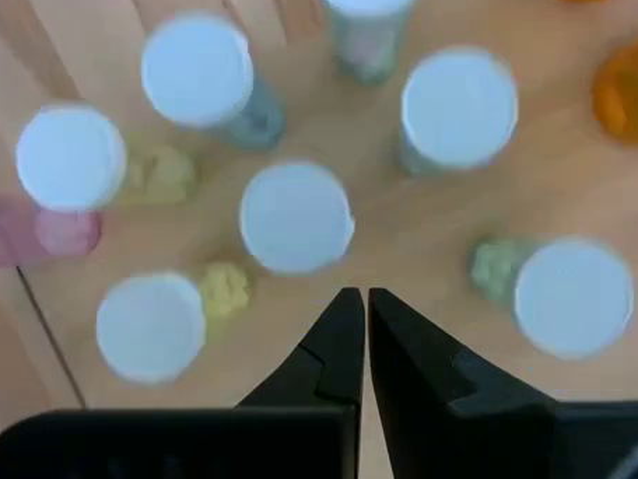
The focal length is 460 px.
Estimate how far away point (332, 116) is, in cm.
16.7
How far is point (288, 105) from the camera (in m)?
0.168
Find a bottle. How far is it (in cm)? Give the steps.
Position in the image: (295, 217)
Edge pixels: (239, 226), (350, 210)
Size in the image = sqrt((350 - 239)^2 + (226 - 210)^2) = 112 px
Actual size ≈ 2.7 cm
Distance = focal length * actual size / size in the image = 460 * 2.7 / 112 = 11.1 cm
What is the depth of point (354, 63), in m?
0.149
